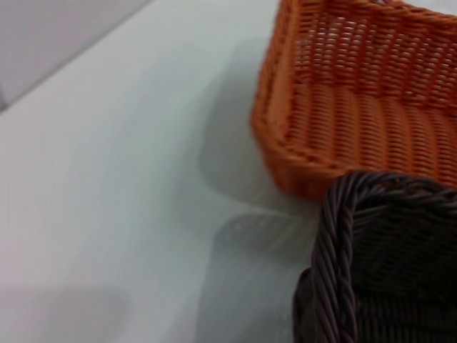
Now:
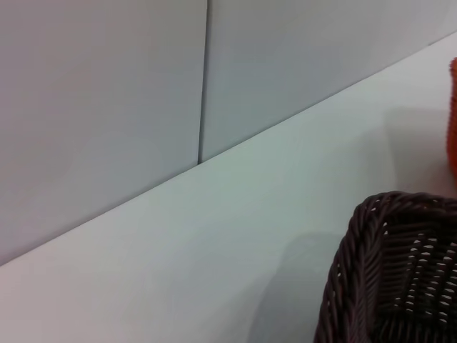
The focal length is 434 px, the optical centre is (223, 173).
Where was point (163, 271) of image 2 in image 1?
out of view
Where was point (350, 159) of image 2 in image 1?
[173, 71]
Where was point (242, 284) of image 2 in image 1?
[74, 223]
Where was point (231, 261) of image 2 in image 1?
[60, 204]
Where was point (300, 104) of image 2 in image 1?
[114, 18]
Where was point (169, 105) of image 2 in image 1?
out of view
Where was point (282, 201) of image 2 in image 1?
[107, 130]
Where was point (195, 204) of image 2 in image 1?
[12, 153]
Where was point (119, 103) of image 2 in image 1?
out of view
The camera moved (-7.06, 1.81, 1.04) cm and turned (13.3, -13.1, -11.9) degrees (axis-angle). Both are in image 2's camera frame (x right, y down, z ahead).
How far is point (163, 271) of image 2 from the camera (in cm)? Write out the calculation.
Match in image 1: out of view, so can't triangulate
Estimated depth ≈ 35.8 cm
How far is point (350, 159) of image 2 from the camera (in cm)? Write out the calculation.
Match in image 1: (173, 71)
Lens distortion: small
Without the rotation = (173, 71) rotated by (-13.3, 13.1, 11.9) degrees = (284, 175)
Disparity in x = 284 − 350 = -66 px
Pixels from centre = 284 − 223 = 61 px
Depth = (focal length × move right − pixels from centre × move ahead) / disparity = (434 × (-7.06) − 61 × 1.04) / (-66) = (-3064.04 − 63.44) / (-66) = -3127.48 / (-66) = 47.4 cm
